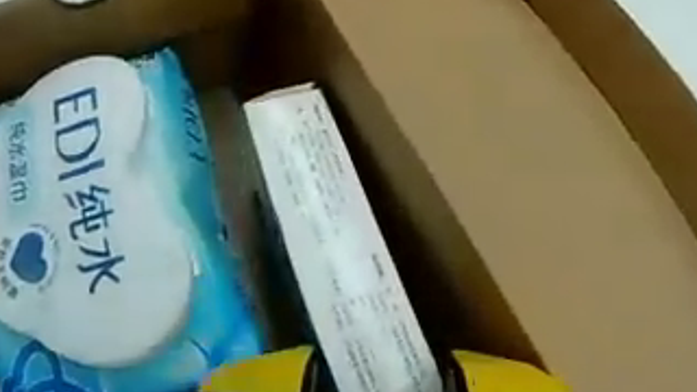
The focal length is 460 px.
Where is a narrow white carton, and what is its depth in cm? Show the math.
Position in the image: (338, 262)
Edge pixels: (299, 287), (388, 252)
Apparent span = sqrt((388 - 299)^2 + (287 - 252)^2) = 96 px
Physical span: about 2.7 cm
Depth = focal length * physical span / apparent span = 460 * 2.7 / 96 = 12.9 cm
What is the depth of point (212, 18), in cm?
18.0
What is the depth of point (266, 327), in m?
0.167
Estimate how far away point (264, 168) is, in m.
0.140
